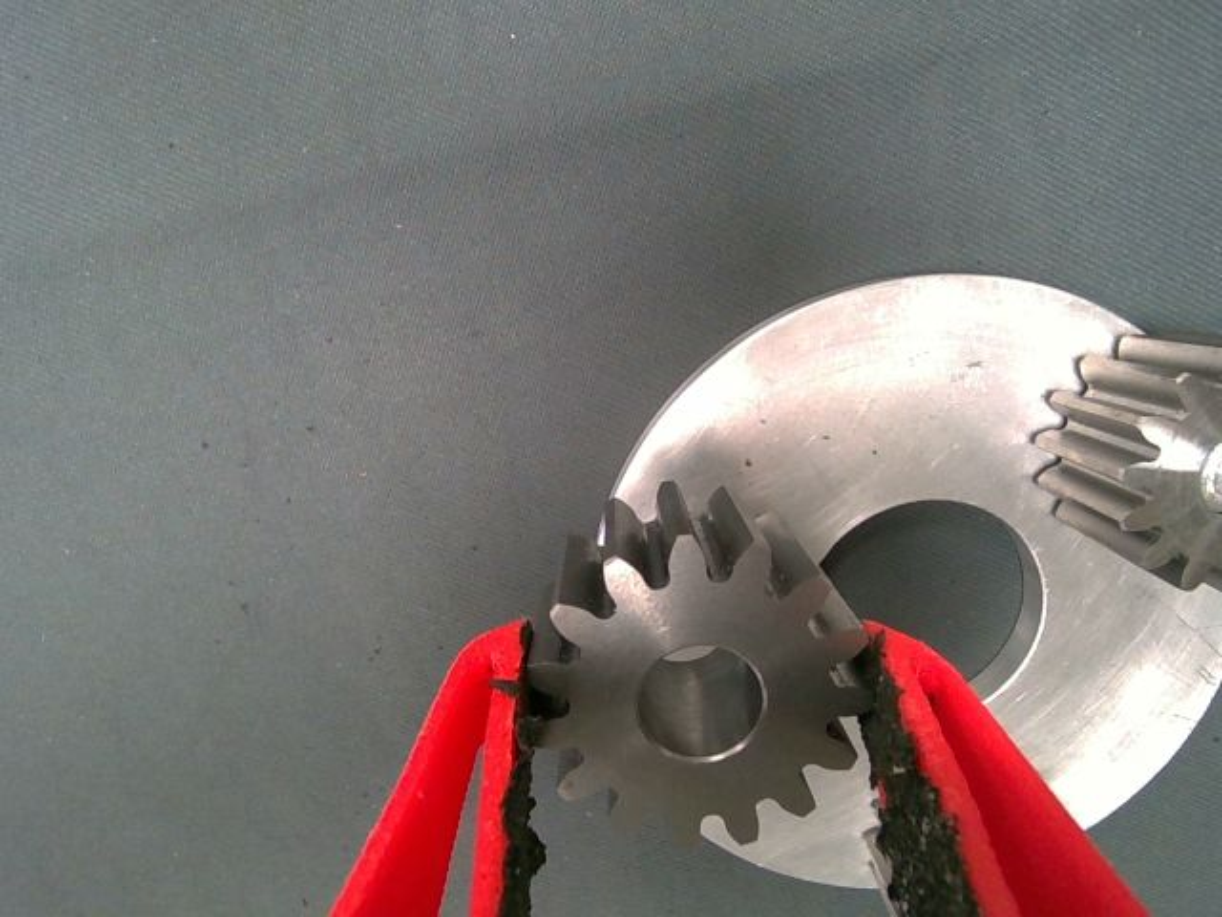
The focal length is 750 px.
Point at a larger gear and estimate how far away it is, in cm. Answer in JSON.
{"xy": [701, 679], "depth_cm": 10.0}
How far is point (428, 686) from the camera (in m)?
0.17
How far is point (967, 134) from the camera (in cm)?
14.1
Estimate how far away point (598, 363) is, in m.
0.15
